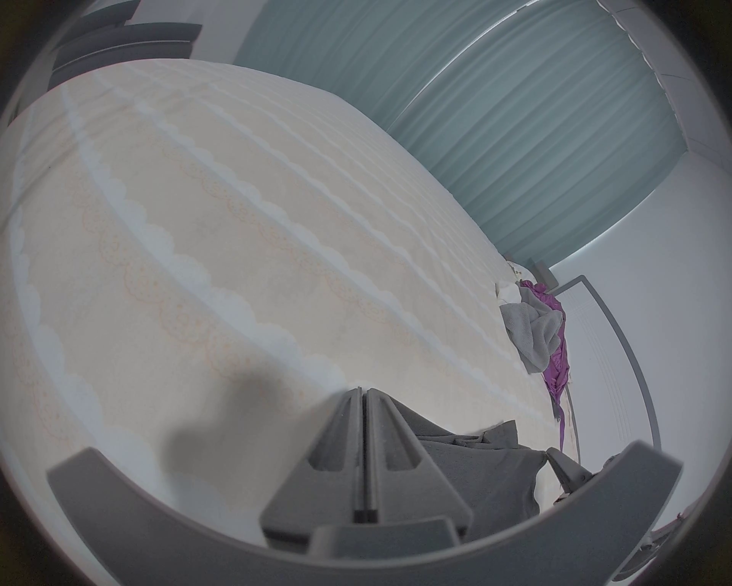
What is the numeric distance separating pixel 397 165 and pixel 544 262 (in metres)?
1.71

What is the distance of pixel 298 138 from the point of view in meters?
0.21

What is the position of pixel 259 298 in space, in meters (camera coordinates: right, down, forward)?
(-0.055, 0.003, 0.096)

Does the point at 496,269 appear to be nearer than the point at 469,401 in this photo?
No

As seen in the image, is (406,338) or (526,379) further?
(526,379)

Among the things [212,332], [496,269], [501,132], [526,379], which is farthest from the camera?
[501,132]

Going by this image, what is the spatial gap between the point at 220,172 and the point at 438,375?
0.778 feet

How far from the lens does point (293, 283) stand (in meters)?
0.11

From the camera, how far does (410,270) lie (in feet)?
0.69

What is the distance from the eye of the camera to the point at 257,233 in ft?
0.38

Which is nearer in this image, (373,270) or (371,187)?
(373,270)

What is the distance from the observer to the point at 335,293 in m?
0.13

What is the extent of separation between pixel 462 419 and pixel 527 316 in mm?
342

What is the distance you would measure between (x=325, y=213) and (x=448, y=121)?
1.44 m

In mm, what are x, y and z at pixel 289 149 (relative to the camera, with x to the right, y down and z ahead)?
(-87, -164, 188)

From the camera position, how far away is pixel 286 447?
7.0 cm

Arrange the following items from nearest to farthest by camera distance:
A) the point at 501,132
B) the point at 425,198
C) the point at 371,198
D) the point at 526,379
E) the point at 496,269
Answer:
1. the point at 371,198
2. the point at 526,379
3. the point at 425,198
4. the point at 496,269
5. the point at 501,132

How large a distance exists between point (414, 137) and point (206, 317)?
1.54 meters

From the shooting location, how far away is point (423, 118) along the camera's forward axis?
3.318ft

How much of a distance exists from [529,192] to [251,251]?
1710 millimetres

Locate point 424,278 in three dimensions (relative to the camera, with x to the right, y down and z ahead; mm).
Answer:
(66, -17, 219)

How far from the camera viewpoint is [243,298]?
0.09 metres

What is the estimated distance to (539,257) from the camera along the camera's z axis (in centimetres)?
134.2
